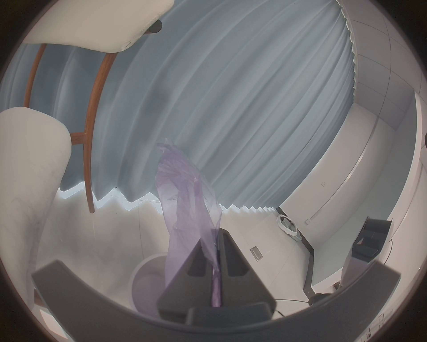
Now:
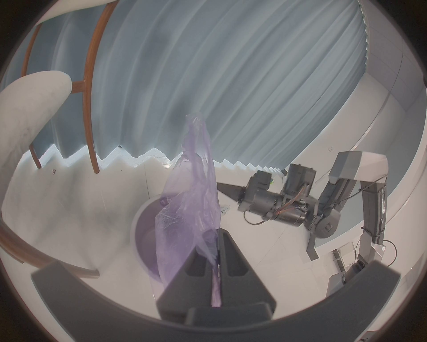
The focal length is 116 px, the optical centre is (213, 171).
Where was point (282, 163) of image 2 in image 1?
[277, 202]
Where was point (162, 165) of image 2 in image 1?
[157, 210]
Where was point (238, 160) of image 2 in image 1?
[232, 203]
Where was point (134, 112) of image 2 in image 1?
[133, 161]
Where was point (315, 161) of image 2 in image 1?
[309, 198]
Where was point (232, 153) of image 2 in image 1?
[226, 198]
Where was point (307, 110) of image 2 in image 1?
[299, 153]
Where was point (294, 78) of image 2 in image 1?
[286, 126]
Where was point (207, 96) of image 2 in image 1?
[202, 153]
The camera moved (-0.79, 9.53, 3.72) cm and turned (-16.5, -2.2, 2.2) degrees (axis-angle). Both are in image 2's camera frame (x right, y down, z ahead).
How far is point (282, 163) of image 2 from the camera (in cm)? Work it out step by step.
Same point in image 1: (277, 202)
Lens distortion: too large to triangulate
Estimated depth ≈ 185.3 cm
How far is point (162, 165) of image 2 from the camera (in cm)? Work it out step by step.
Same point in image 1: (157, 210)
Lens distortion: too large to triangulate
Estimated depth ≈ 69.0 cm
